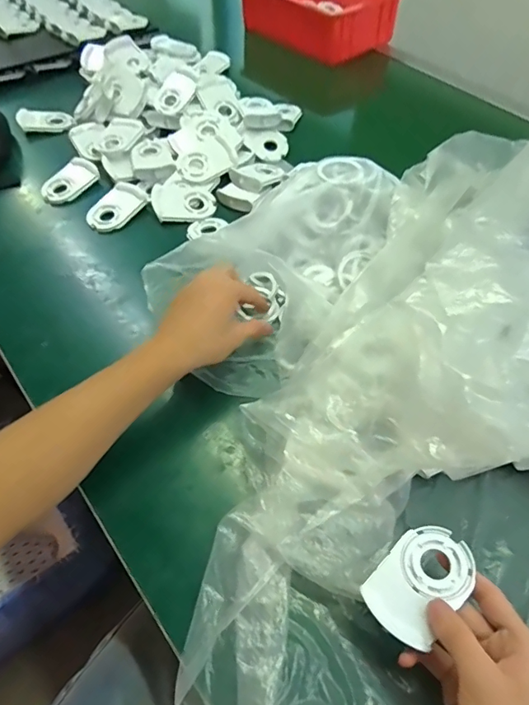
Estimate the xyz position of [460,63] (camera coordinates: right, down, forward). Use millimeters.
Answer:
(575, -829, 1482)

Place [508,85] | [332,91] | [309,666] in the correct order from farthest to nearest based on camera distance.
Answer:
[508,85] → [332,91] → [309,666]

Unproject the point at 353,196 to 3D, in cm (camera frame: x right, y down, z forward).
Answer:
(10.2, -17.2, 55.3)

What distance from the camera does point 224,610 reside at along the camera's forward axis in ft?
1.068

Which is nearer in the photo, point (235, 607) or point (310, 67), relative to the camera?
point (235, 607)

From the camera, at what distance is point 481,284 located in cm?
33.7

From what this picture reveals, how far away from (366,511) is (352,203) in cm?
34.7

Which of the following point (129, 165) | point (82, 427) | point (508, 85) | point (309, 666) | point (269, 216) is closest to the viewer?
point (309, 666)

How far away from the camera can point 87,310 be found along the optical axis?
1.832 ft

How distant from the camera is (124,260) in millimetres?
625

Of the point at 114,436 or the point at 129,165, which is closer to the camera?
the point at 114,436

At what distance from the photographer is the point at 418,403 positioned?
0.349 m

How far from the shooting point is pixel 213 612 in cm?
32.7

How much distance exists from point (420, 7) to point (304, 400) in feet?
5.094

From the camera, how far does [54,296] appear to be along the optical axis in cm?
57.3

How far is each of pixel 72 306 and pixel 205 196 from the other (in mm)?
255

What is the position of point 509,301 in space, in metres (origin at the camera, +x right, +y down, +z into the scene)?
(0.168, -0.033, 0.323)

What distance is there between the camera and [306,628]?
1.062 feet

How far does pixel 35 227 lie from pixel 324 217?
394 millimetres

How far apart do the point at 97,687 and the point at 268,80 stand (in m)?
1.218

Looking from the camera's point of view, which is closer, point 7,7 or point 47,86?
point 47,86

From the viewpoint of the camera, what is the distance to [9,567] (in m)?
1.086

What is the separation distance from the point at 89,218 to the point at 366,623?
0.605 m
